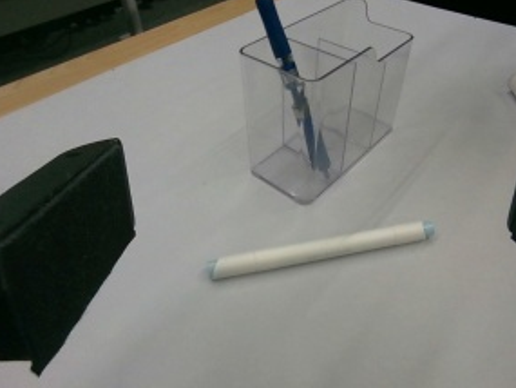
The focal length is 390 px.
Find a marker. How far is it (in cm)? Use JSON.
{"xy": [270, 258], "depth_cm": 24.0}
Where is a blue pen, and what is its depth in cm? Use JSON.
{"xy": [267, 6], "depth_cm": 23.8}
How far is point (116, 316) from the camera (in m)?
0.222
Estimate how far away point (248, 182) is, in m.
0.301
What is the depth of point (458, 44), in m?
0.474
